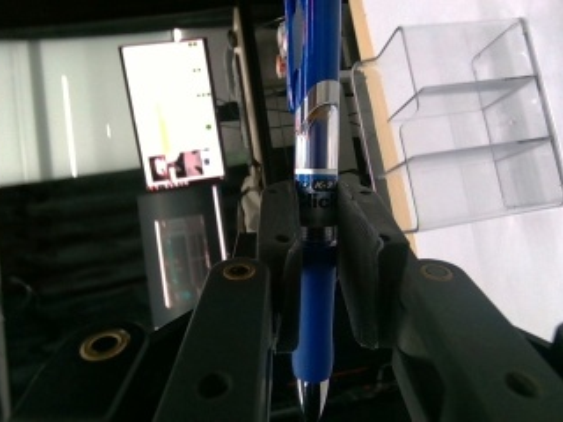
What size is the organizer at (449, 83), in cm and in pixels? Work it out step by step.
Actual span: about 12.5 cm
Edge pixels: (438, 25), (475, 220)
Span in pixels = sqrt((475 - 438)^2 + (220 - 25)^2) = 198 px
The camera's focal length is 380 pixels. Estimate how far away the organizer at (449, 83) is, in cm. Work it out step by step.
Distance from the camera = focal length * actual span / span in pixels = 380 * 12.5 / 198 = 24.0 cm
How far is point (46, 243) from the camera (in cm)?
201.2
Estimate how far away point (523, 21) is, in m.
0.249
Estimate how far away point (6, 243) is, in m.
1.995
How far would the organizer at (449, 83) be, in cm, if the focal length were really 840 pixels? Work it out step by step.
Distance from the camera = focal length * actual span / span in pixels = 840 * 12.5 / 198 = 53.0 cm
